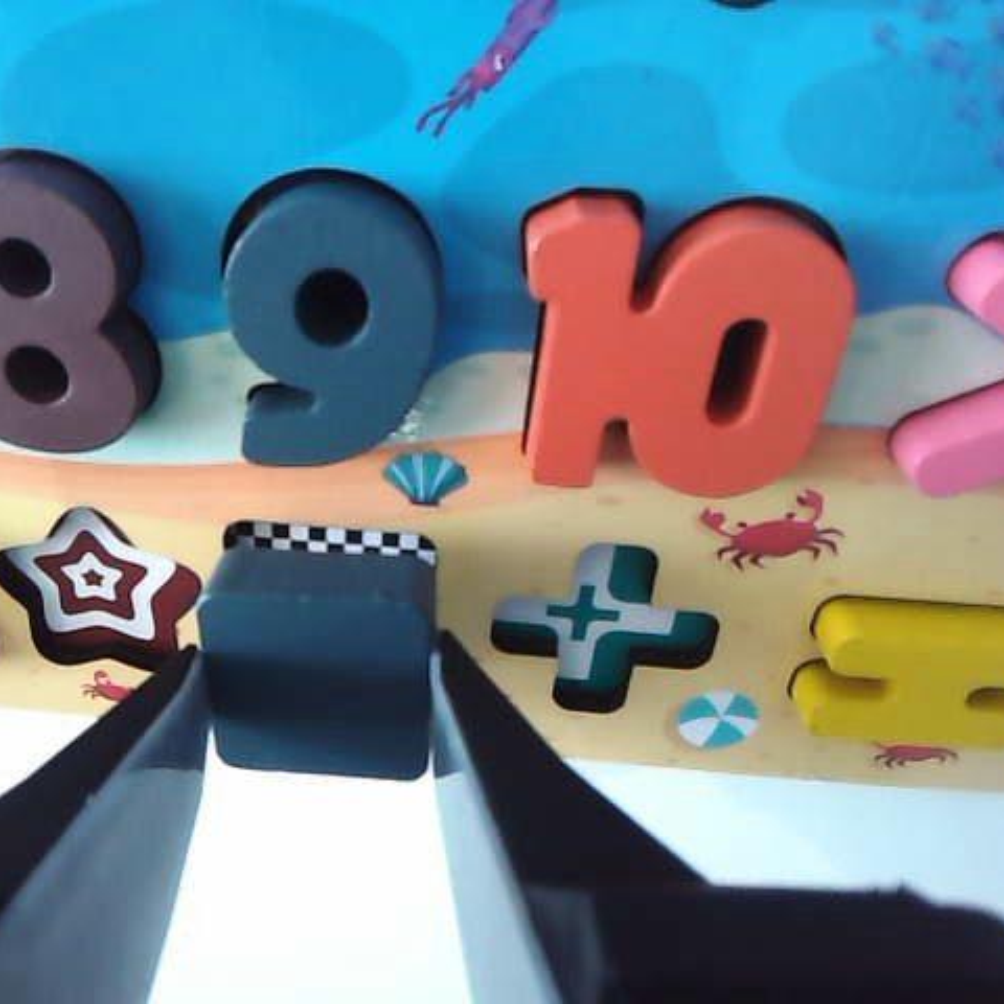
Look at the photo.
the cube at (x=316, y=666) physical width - 1.3 in
